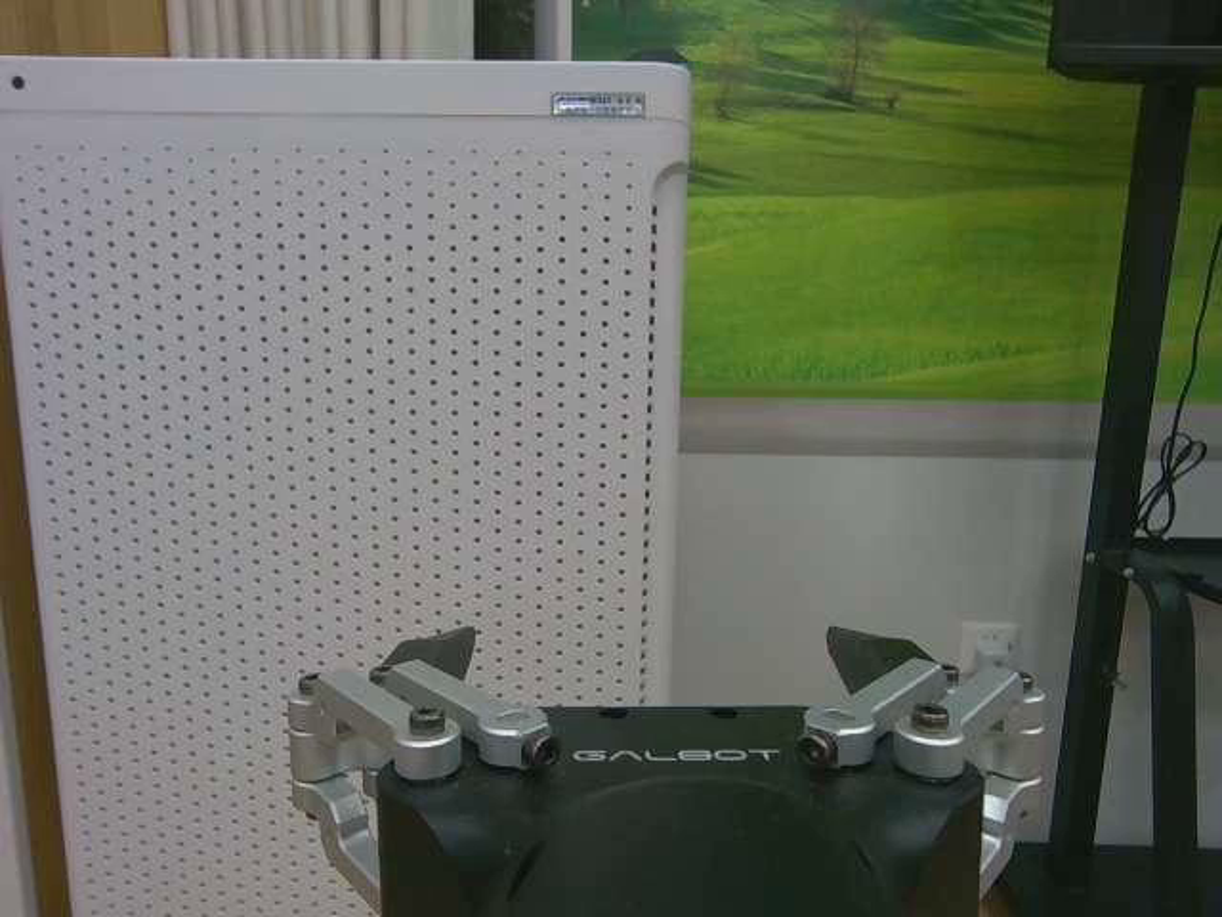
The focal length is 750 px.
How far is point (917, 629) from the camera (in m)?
1.165
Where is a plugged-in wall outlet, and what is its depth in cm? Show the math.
Pixel: (990, 640)
Edges: (961, 646), (1016, 646)
Size in pixels = 1016 - 961 = 55 px
True size ≈ 8.5 cm
Distance from the camera = focal length * true size / size in pixels = 750 * 8.5 / 55 = 115.9 cm
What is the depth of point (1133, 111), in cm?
102.7
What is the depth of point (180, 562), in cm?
63.2
